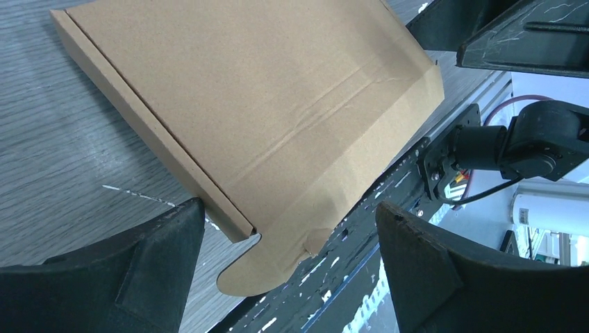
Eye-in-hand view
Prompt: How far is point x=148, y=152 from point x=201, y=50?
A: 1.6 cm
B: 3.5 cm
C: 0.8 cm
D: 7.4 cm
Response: D

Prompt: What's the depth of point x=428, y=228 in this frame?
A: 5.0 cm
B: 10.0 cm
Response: B

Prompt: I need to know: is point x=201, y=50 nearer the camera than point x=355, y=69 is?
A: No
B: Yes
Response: B

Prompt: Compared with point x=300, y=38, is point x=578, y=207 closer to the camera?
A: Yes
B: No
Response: B

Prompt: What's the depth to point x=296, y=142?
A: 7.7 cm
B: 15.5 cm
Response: B

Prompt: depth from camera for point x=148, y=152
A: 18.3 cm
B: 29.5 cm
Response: A

